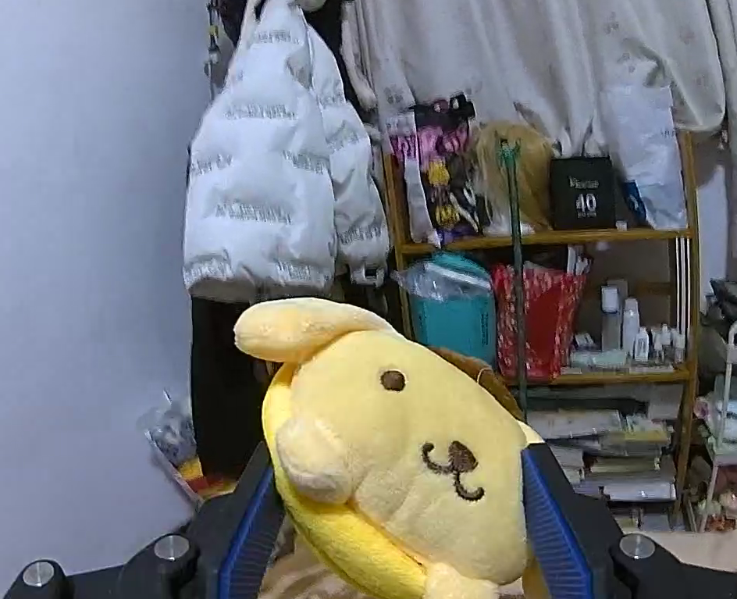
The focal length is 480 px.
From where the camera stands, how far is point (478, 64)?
3.714 ft

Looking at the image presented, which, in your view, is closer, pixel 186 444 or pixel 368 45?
pixel 186 444

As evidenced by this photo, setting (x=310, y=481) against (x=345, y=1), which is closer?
(x=310, y=481)

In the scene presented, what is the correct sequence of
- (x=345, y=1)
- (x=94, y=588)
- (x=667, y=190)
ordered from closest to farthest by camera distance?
(x=94, y=588)
(x=667, y=190)
(x=345, y=1)

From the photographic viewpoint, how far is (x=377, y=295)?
127.6 centimetres

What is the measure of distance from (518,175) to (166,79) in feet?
3.246

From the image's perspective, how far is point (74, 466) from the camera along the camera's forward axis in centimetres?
90.2

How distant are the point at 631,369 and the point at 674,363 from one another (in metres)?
0.111

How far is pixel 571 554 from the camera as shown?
0.068 m

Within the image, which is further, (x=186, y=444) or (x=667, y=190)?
(x=186, y=444)

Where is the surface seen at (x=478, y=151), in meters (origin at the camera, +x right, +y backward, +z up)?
(0.251, -1.063, 0.347)

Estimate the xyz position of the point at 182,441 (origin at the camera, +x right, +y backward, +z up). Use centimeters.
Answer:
(-44.0, -103.4, -32.4)

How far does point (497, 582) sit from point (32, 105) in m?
1.212

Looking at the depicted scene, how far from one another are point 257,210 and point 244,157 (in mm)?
104

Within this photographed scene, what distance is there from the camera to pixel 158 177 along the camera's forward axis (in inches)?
46.11

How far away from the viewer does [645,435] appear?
3.188ft

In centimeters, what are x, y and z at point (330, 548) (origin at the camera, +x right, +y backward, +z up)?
(-0.9, -9.6, -5.5)

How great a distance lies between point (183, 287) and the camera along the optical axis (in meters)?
1.218

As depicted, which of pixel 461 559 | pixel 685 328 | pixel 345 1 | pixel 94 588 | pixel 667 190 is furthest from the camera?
pixel 345 1

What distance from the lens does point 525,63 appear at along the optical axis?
109.9 cm

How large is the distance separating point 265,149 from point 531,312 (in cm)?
63.8

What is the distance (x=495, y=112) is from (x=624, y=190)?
394mm

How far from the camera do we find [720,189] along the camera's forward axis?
39.41 inches
